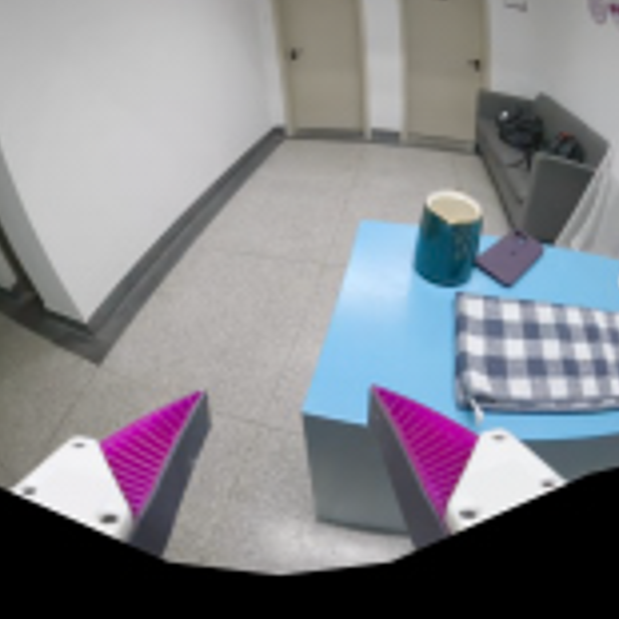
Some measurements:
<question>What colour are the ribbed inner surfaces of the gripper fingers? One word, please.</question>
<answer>Magenta</answer>
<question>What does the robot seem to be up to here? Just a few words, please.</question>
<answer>Approaching items on a table</answer>
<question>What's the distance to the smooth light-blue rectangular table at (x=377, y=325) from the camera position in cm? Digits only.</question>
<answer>48</answer>
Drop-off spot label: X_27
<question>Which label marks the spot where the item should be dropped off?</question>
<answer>The item should go to the spot labelled X_27.</answer>
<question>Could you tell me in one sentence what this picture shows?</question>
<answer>A gripper with two fingers is near a blue table holding a teal mug, a dark flat object and a checked cloth item, with two doors and a grey sofa in the background.</answer>
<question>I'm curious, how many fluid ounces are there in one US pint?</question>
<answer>There are 16 US fluid ounces in one US pint.</answer>
